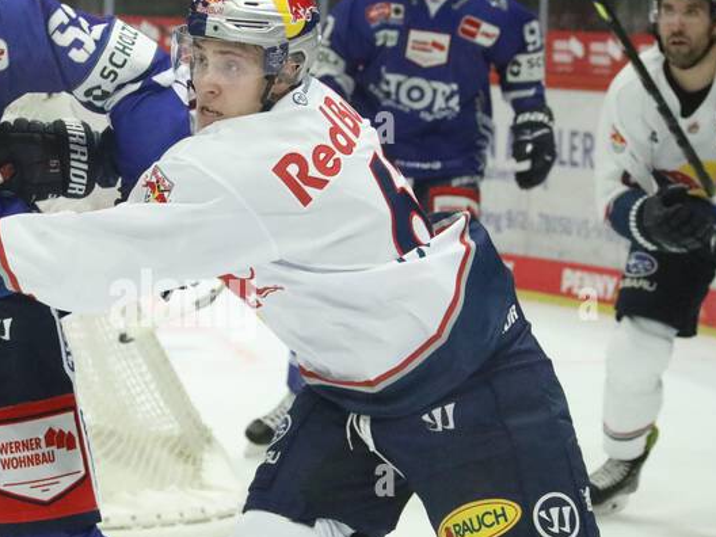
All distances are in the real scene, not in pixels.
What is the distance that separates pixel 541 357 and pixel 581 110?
6.51 meters

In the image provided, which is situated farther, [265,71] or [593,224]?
[593,224]

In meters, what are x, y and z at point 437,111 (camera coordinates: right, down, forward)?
(0.22, -0.43, 6.26)

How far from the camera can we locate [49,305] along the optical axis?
9.92 ft

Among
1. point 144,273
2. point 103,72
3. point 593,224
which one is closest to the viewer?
point 144,273

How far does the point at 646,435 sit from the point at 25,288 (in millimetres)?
3056

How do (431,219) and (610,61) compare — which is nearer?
(431,219)

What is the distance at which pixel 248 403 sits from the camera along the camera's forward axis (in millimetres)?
6964

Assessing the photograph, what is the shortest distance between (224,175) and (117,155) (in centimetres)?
58

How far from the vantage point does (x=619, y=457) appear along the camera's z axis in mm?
5598

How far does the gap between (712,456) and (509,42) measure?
1.28 metres

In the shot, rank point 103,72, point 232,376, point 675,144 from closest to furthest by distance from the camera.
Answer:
point 103,72, point 675,144, point 232,376

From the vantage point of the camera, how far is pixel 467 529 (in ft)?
9.42

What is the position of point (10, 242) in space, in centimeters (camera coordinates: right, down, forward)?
(-43, -3, 279)

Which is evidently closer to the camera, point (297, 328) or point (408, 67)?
point (297, 328)

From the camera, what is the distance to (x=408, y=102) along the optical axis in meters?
6.27

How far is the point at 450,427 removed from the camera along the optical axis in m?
2.89

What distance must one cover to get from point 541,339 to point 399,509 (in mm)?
5259

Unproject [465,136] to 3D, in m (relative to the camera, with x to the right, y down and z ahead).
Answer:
(0.30, -0.36, 6.31)

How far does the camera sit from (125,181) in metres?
3.34

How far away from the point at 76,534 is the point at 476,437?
67 centimetres

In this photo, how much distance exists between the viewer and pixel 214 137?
2811 mm

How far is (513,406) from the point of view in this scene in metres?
2.92
